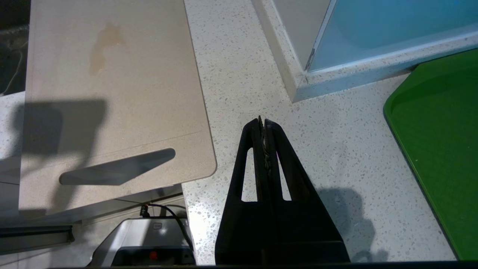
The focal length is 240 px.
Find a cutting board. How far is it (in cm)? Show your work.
Pixel: (112, 93)
Edge pixels: (25, 109), (205, 109)
Apparent span = 205 − 25 = 180 px
Physical span ≈ 27.0 cm
Depth = focal length × physical span ÷ apparent span = 240 × 27.0 ÷ 180 = 36.0 cm
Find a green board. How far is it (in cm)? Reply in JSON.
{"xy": [440, 149], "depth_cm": 30.4}
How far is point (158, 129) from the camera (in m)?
0.328
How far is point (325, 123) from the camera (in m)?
0.322
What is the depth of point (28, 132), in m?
0.336
